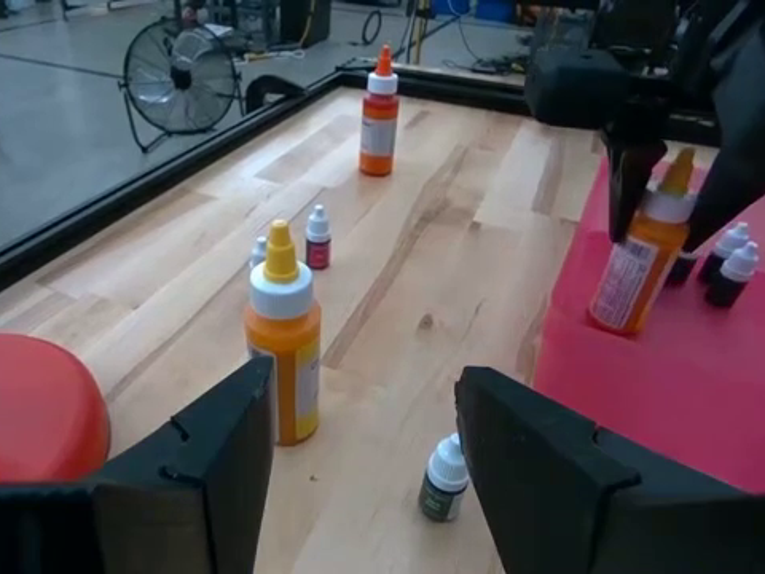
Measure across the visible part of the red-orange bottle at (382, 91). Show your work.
True span ≈ 12.3 cm
Edge pixels: (375, 175), (386, 44)
Span in the image = √((386 − 375)² + (175 − 44)²) = 131 px
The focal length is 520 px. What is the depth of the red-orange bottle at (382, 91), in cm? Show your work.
Depth = focal length × true span ÷ span in the image = 520 × 12.3 ÷ 131 = 48.8 cm
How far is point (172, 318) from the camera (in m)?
0.35
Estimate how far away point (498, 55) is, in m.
2.56
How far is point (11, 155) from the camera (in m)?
1.98
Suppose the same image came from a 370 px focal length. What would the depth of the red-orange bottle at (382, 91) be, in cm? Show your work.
Depth = focal length × true span ÷ span in the image = 370 × 12.3 ÷ 131 = 34.7 cm
